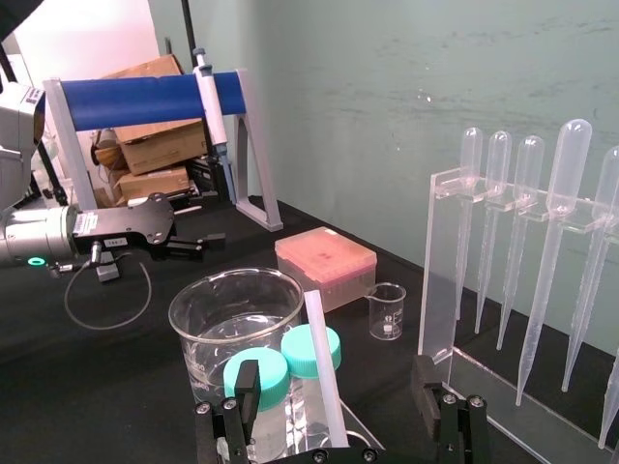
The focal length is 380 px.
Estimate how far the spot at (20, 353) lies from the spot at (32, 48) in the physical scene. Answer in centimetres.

~243.6 cm

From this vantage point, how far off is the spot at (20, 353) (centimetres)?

~41.8 cm

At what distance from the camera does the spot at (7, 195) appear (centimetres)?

~33.6 cm

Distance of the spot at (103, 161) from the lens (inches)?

~77.0 in

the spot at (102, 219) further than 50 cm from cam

no

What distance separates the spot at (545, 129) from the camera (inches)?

~23.6 in

